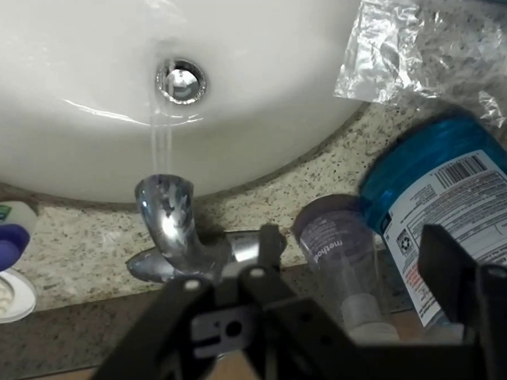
[request] If the camera image were flipped horizontally, on which side of the round metal drain seen at [180, 74] would the blue-lidded jar seen at [441, 181] appear, left or right?
a. left
b. right
[reply] a
[request] In a mirrored copy of this image, which would be further left, the round metal drain seen at [180, 74] or the blue-lidded jar seen at [441, 181]?
a. the blue-lidded jar
b. the round metal drain
[reply] a
[request] Does a band rising from the image's bottom edge touch the round metal drain seen at [180, 74] before it touches the curved spout seen at [165, 191]?
a. yes
b. no
[reply] b
[request] In a re-render with exponential distance fog, which would show stronger contrast, the round metal drain seen at [180, 74] or the curved spout seen at [165, 191]?
a. the curved spout
b. the round metal drain
[reply] a
